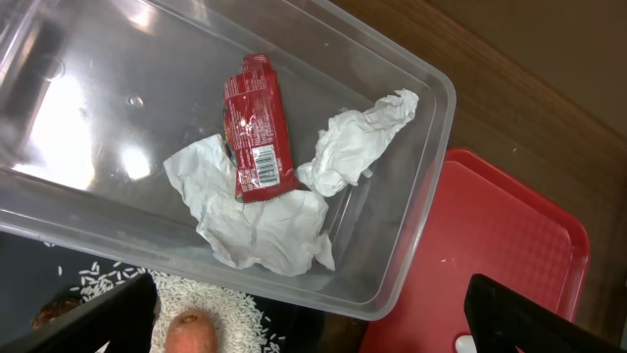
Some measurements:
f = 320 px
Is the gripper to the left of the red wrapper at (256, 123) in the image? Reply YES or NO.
NO.
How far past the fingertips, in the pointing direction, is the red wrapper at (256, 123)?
17 centimeters.
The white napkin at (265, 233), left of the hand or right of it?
Left.
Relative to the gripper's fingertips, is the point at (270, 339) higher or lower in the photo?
Lower.
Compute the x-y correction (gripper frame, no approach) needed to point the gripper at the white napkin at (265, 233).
Left by 4 centimeters; down by 8 centimeters.
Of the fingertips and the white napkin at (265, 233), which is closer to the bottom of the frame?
The fingertips.
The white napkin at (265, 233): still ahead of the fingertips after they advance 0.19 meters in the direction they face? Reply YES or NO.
NO.
